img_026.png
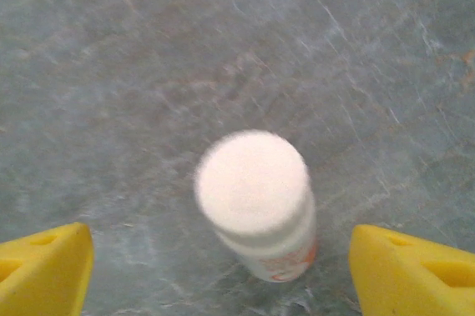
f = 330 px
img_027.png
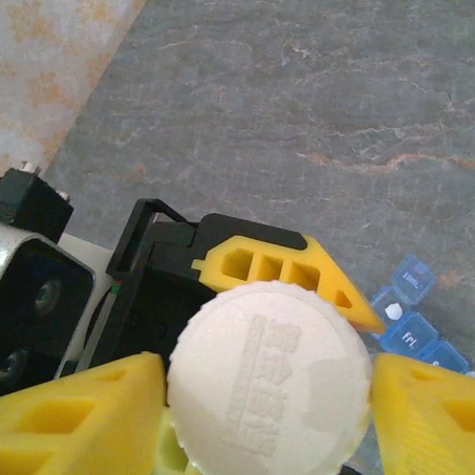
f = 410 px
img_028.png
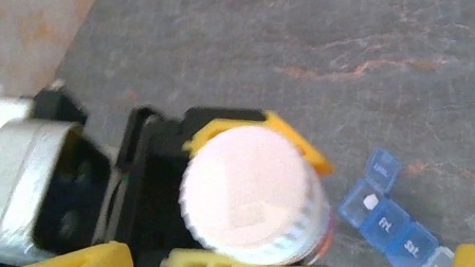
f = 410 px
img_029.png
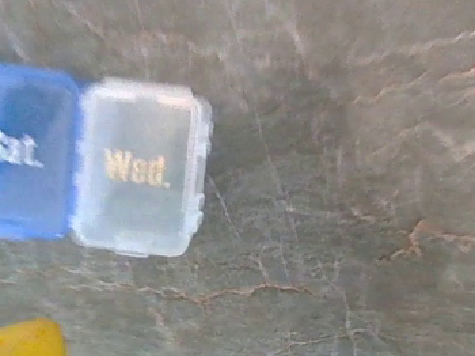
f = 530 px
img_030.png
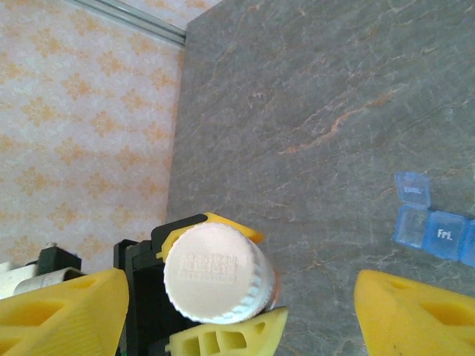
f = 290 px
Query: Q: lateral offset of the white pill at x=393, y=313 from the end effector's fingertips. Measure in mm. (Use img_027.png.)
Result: right 105 millimetres
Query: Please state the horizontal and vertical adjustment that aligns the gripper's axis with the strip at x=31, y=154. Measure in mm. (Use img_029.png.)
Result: left 62 millimetres and up 17 millimetres
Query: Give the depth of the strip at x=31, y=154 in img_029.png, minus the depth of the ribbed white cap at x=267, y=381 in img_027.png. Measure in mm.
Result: 45 millimetres
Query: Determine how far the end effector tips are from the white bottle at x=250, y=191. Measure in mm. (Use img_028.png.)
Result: 37 millimetres
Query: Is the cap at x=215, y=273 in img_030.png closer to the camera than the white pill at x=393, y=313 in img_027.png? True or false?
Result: true
